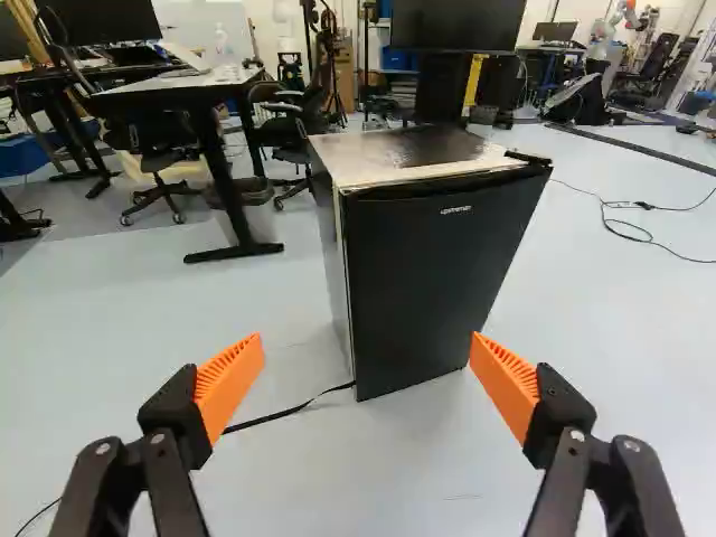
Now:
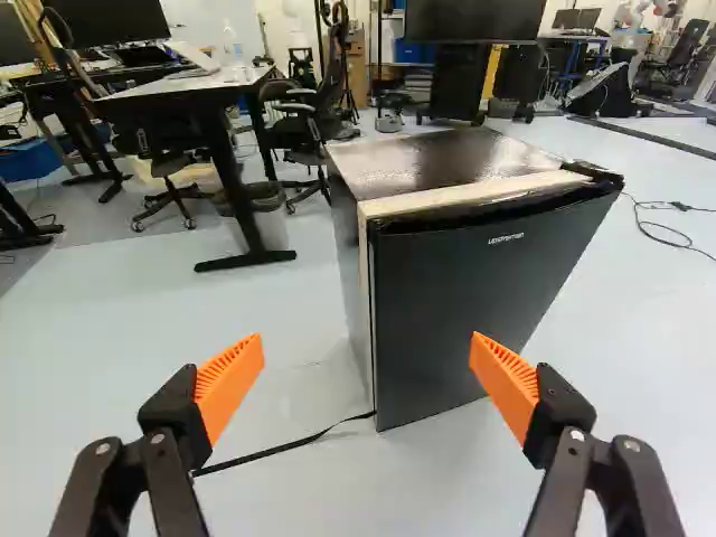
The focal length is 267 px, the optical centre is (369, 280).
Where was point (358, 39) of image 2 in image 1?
[346, 46]
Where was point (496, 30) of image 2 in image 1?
[476, 41]
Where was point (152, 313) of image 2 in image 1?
[142, 301]
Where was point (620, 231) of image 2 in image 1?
[586, 227]
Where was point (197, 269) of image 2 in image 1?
[187, 260]
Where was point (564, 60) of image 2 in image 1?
[543, 71]
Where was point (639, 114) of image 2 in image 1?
[612, 122]
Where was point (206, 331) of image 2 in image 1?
[195, 317]
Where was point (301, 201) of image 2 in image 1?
[289, 198]
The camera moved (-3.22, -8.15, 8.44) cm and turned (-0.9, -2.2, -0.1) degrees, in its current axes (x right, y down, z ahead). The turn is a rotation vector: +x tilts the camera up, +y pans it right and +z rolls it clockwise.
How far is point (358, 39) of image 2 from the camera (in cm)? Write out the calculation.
Match in image 1: (346, 46)
Lens distortion: small
With the camera's turn undone = (346, 46) rotated by (0.9, 2.2, 0.1) degrees = (356, 39)
Shift in x = 356 - 358 = -2 px, too small to triangulate
Depth by eye ~ 398.3 cm
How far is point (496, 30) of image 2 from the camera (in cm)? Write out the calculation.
Match in image 1: (476, 41)
Lens distortion: too large to triangulate
Depth by eye ~ 271.6 cm
